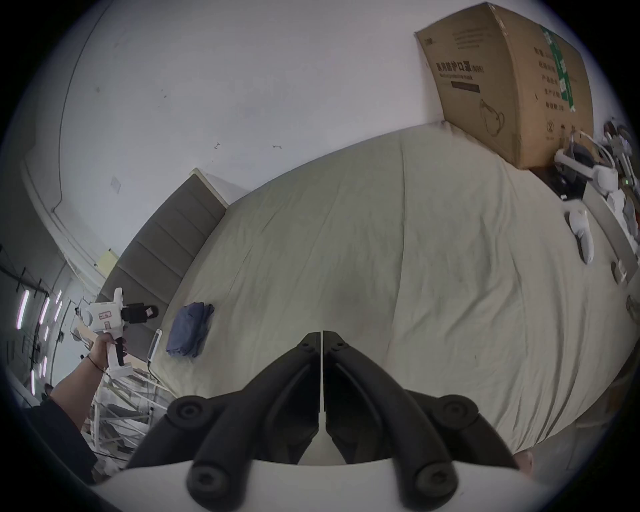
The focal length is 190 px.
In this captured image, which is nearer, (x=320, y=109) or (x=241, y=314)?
(x=241, y=314)

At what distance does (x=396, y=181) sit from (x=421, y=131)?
0.46 meters

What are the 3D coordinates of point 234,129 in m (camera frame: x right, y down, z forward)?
(-0.493, -0.732, 0.862)

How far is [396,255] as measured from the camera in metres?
0.35

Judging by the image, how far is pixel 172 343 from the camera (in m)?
0.45

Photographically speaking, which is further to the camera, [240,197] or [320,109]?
[240,197]

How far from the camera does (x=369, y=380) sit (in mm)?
62

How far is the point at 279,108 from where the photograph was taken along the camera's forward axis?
775 millimetres

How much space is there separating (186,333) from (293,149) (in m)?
1.01

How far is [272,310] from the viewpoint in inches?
15.94

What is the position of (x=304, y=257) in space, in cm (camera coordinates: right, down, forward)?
(-3.7, 0.4, 46.7)

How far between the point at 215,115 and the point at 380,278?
3.940ft

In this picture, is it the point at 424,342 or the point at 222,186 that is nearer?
the point at 424,342

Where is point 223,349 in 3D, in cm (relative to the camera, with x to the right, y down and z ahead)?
(-23.9, 23.1, 39.5)

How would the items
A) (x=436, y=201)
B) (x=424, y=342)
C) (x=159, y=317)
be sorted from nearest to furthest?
(x=424, y=342) → (x=436, y=201) → (x=159, y=317)

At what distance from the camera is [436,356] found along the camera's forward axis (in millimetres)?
210

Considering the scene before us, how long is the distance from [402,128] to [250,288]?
999mm

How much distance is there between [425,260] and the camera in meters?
0.31

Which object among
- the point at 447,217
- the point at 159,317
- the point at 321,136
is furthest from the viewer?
the point at 321,136

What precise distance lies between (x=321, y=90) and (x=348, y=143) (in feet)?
1.07

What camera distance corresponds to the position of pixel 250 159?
1015mm

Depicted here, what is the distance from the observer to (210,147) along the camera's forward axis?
944 millimetres

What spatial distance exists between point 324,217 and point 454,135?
0.66m
